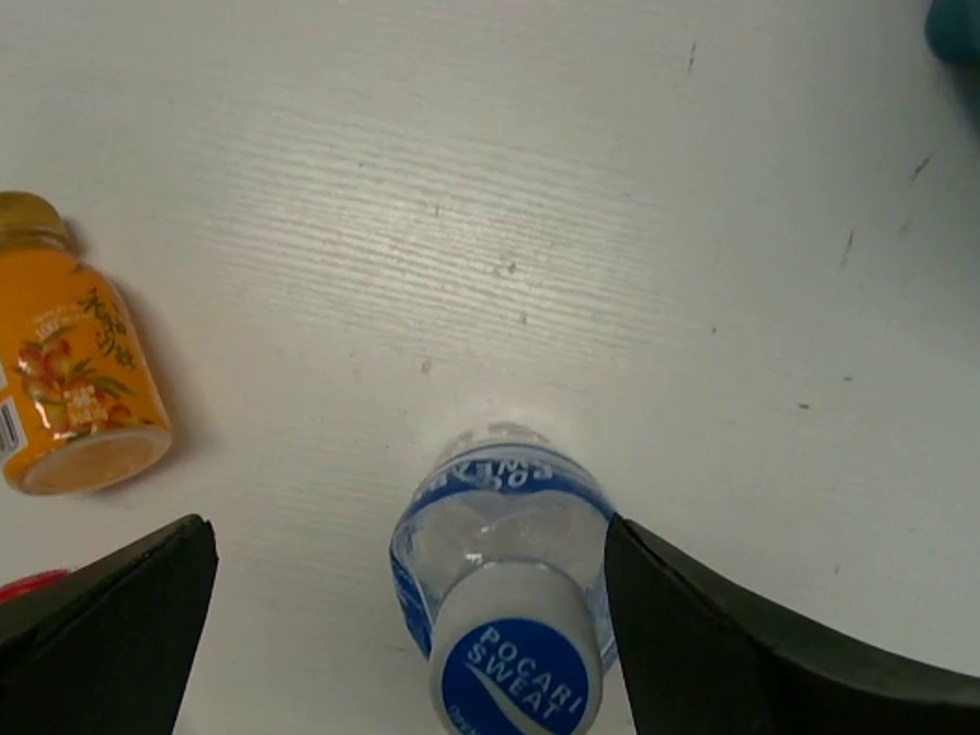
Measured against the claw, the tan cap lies left.
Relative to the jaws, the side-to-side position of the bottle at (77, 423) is 0.125 meters left.
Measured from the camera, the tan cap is 0.281 meters away.
